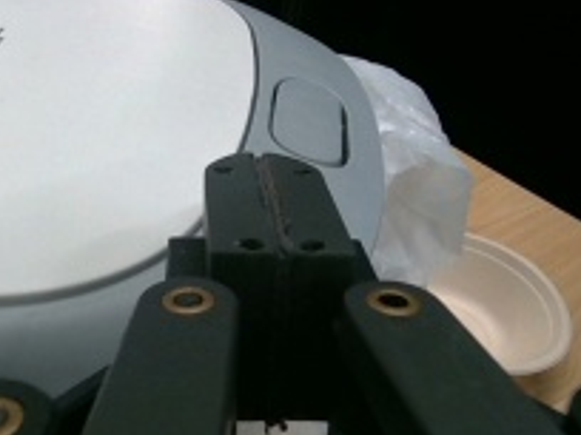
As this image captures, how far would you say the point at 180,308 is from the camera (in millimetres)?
74

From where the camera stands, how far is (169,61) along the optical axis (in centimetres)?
17.5

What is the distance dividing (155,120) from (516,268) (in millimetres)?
385

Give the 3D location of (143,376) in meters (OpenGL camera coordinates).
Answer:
(-0.015, -0.016, -0.061)

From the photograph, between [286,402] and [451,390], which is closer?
[451,390]

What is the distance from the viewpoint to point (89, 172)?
0.129 meters

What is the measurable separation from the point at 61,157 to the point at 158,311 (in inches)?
2.85

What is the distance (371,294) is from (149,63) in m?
0.116

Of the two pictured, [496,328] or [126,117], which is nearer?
[126,117]

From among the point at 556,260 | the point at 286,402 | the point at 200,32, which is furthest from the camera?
the point at 556,260

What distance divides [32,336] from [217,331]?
46 millimetres

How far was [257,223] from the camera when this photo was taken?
0.302ft

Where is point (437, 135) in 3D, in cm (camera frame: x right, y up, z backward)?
(4.4, 2.5, -19.4)

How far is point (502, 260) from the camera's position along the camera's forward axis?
0.481 m

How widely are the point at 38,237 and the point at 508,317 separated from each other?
16.29 inches

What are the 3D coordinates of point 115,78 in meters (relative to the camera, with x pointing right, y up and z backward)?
(-0.047, 0.037, -0.161)

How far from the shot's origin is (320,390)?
90 mm

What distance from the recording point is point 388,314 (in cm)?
7.7

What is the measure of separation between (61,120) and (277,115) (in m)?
0.056

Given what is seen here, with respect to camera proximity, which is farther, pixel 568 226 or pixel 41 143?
pixel 568 226

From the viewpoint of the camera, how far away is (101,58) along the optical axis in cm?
16.8

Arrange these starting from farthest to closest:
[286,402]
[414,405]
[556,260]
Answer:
[556,260]
[286,402]
[414,405]

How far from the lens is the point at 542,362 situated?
403 millimetres
